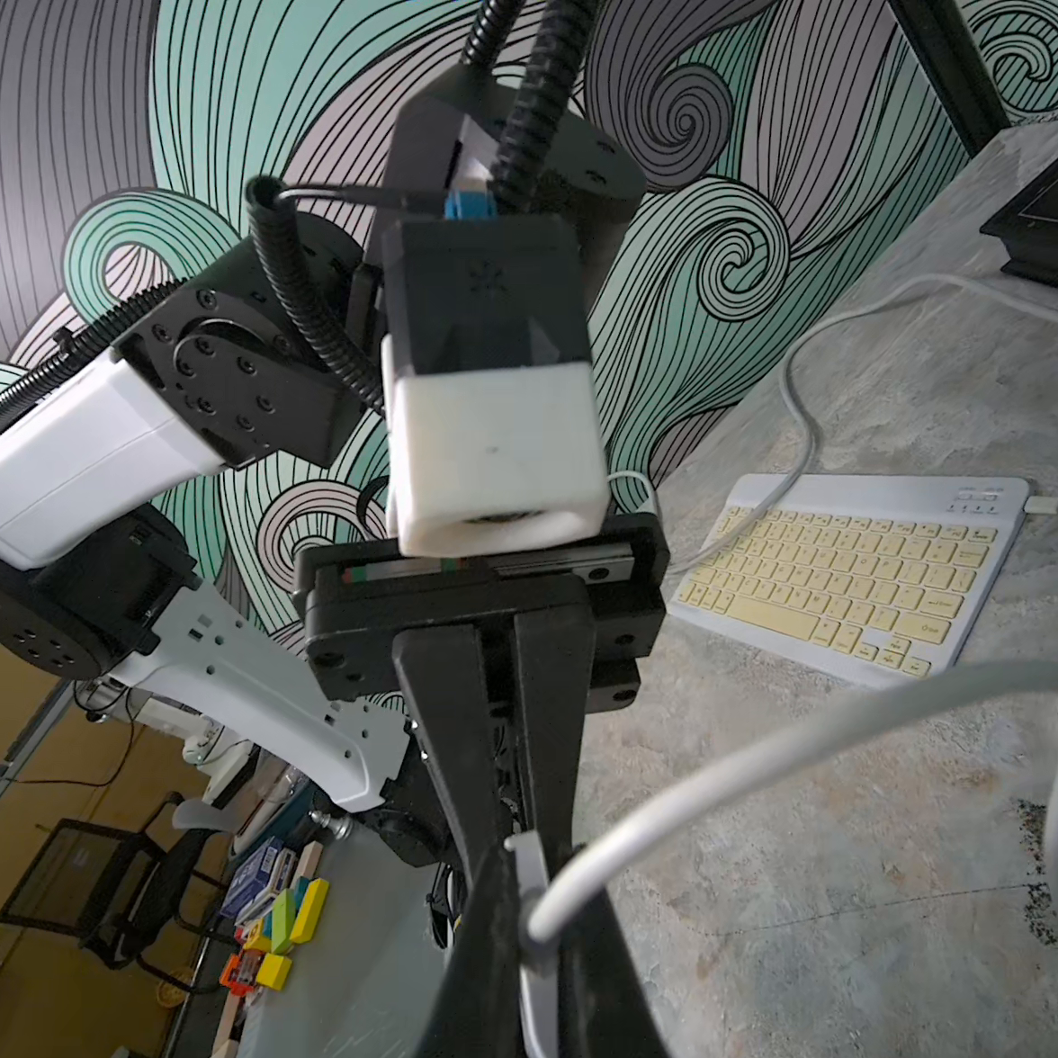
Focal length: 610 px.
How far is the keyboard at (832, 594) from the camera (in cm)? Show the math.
True size ≈ 14.7 cm
Endpoints: (807, 664), (876, 476)
Size in pixels = √((876 − 807)² + (664 − 476)²) = 200 px
Depth = focal length × true size ÷ size in pixels = 610 × 14.7 ÷ 200 = 44.8 cm
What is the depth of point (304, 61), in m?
0.551
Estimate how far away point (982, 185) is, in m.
0.562
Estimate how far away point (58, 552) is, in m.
0.310
